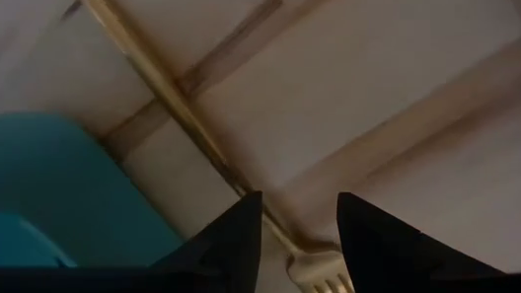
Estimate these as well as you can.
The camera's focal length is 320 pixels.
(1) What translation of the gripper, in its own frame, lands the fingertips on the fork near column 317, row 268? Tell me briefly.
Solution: It's 0.8 cm to the right, 3.7 cm down and 1.4 cm forward.
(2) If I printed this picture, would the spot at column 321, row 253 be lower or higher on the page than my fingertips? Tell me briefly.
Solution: The spot at column 321, row 253 is lower in the picture.
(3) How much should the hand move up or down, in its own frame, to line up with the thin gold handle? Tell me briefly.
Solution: Around 4.7 cm up, I think.
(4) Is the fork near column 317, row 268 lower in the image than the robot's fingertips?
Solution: Yes.
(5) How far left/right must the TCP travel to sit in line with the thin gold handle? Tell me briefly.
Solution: Something like 5.3 cm to the left.
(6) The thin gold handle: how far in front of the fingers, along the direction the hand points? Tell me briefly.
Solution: 1.4 cm in the pointing direction.
